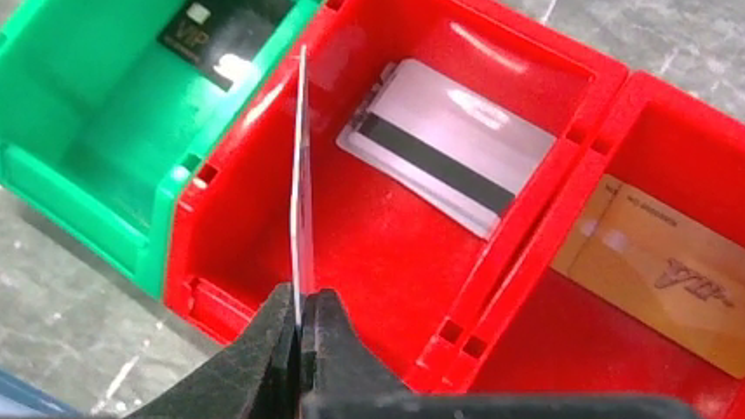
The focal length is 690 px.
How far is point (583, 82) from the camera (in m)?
0.271
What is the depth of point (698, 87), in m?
0.335
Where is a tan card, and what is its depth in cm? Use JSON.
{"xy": [669, 270], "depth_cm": 31.0}
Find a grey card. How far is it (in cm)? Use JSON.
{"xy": [453, 145], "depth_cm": 33.4}
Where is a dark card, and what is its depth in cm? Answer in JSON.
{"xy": [209, 32], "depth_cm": 37.6}
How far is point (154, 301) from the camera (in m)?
0.344
